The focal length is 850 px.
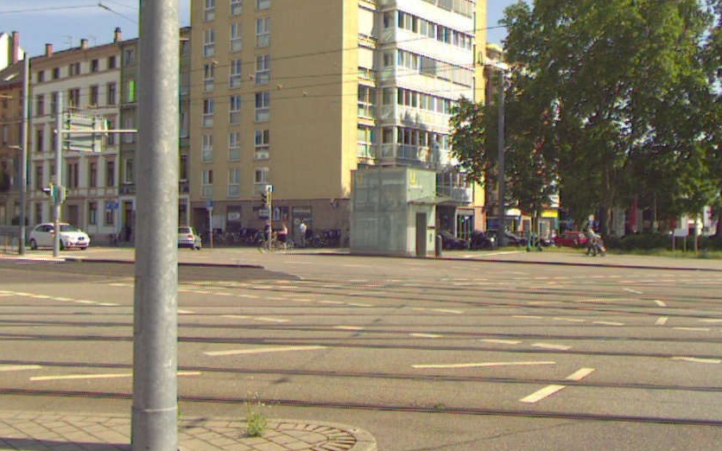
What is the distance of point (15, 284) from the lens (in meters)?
16.9

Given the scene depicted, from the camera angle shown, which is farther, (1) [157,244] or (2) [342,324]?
(2) [342,324]

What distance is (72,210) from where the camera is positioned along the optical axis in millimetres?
77566

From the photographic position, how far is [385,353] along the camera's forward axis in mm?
8804

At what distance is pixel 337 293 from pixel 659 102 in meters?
42.4

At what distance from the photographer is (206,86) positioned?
6630 cm

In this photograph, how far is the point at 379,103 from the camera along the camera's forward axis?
62.1 metres

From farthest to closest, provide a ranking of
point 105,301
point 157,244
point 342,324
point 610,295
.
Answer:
point 610,295 > point 105,301 > point 342,324 > point 157,244

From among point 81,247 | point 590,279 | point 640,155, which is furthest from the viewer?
point 640,155

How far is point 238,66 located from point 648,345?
187ft

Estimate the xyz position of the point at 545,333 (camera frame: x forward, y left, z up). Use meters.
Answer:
(11.04, -2.33, -1.31)

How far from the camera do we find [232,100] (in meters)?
65.0

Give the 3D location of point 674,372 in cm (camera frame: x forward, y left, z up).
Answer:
(825, -293, -133)

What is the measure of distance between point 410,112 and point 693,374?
56.8m

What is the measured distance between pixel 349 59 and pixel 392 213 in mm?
20542

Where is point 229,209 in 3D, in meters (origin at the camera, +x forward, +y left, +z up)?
(65.06, 10.21, 1.17)

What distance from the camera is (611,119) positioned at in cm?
5471

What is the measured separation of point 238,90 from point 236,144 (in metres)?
3.98

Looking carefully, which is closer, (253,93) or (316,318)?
(316,318)

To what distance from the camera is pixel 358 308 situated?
13.7 m

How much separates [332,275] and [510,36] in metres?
43.3

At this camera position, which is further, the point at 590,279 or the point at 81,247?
the point at 81,247

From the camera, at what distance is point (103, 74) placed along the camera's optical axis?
74487mm
